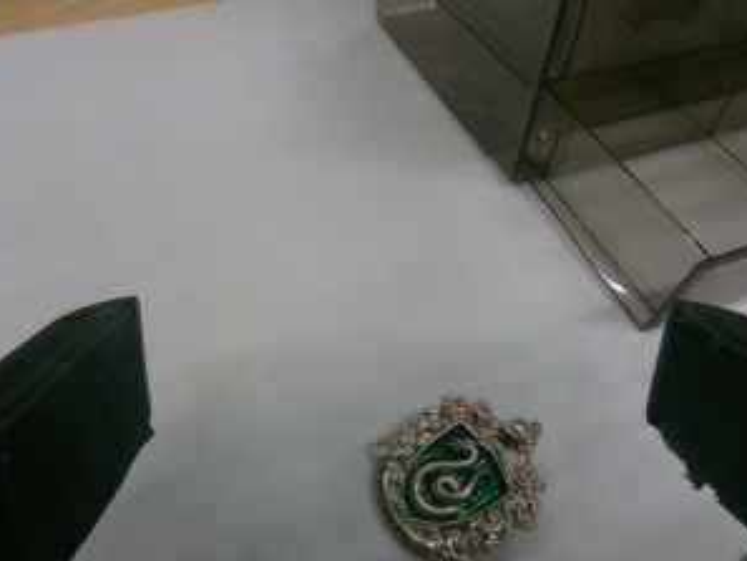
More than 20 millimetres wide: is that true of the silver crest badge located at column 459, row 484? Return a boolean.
True
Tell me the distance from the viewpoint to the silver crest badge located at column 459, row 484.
121 millimetres
